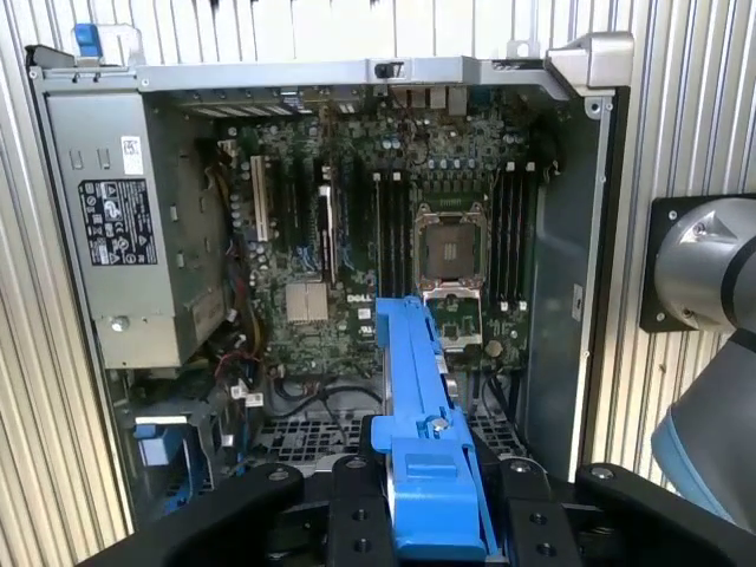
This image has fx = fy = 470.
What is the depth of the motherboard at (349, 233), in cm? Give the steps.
Actual span ≈ 31.6 cm
Opposite edges: (238, 240), (534, 223)
Apparent span = sqrt((534 - 238)^2 + (240 - 223)^2) = 296 px
Distance from the camera = focal length * actual span / apparent span = 470 * 31.6 / 296 = 50.2 cm
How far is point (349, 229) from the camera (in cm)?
49.7
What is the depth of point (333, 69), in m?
0.319
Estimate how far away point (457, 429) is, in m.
0.131
